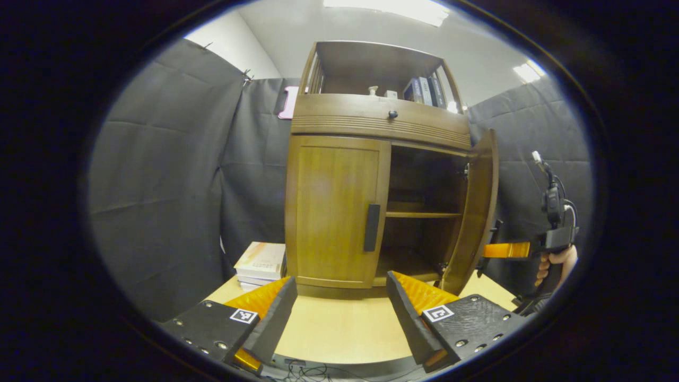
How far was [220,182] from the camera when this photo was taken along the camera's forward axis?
0.88m

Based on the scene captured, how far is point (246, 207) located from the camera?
3.160 feet

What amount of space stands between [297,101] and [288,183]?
0.986 feet

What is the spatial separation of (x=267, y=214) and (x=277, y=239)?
194 mm

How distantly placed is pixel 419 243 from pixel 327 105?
2.800 feet

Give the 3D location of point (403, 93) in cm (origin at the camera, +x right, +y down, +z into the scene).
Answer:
(34.9, -61.5, 72.0)

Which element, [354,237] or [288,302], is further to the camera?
[354,237]

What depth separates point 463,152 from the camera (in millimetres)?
436

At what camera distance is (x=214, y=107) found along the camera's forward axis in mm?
708

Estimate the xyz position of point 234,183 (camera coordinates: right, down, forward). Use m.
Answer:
(-0.670, -0.069, 0.934)

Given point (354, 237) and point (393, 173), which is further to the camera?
point (393, 173)

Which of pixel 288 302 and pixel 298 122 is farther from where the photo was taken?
pixel 298 122

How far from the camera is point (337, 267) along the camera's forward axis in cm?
50.0

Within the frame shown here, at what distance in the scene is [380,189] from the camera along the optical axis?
0.47 metres

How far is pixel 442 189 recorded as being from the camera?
638 millimetres

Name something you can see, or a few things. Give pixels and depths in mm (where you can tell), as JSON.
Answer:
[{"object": "dark vertical handle", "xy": [372, 228], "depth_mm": 450}, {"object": "brown wooden shoe cabinet", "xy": [371, 122], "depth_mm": 451}, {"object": "shelf", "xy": [422, 214], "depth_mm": 493}, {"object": "light wood table", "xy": [339, 328]}]

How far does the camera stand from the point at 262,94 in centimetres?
96.2

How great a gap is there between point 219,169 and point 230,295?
0.84 meters
